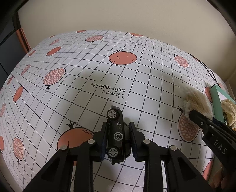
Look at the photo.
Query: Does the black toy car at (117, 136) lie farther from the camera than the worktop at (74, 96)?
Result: No.
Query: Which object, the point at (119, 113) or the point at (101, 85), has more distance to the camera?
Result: The point at (101, 85).
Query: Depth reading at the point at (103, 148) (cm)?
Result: 7.2 cm.
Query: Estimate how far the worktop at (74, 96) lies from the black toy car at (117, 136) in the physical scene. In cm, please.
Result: 11.1 cm.
